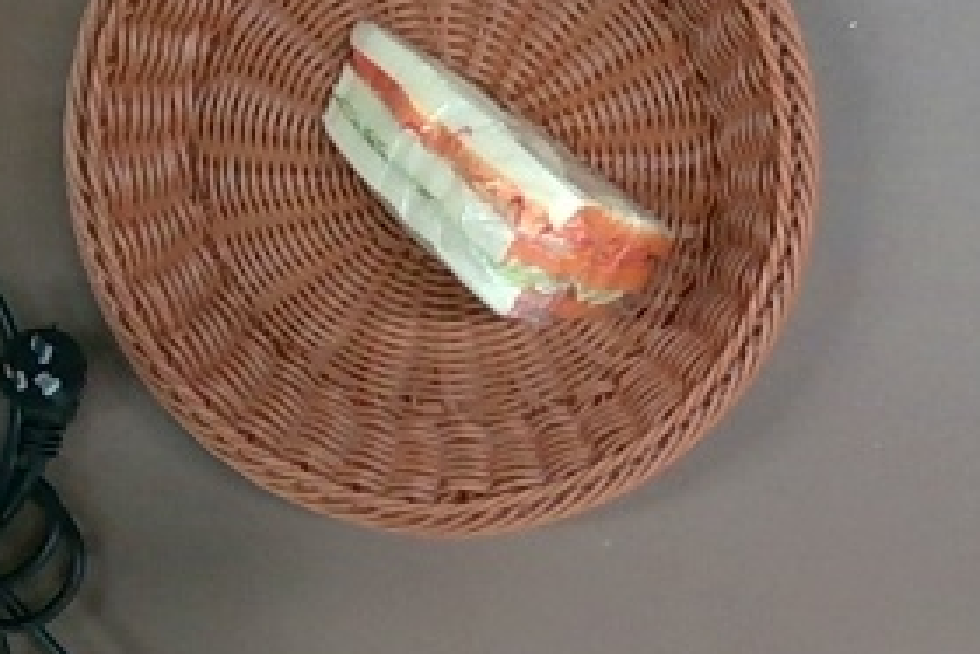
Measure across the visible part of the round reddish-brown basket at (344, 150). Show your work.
Real span: about 28.9 cm
Edge pixels: (68, 150), (817, 150)
Apparent span = 817 - 68 = 749 px
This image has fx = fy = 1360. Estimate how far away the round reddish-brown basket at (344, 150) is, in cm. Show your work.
Depth = focal length * real span / apparent span = 1360 * 28.9 / 749 = 52.5 cm
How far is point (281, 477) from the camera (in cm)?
55.2
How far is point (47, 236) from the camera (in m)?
0.586
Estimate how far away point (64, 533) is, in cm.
61.1
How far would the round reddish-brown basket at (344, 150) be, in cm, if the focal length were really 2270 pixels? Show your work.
Depth = focal length * real span / apparent span = 2270 * 28.9 / 749 = 87.6 cm
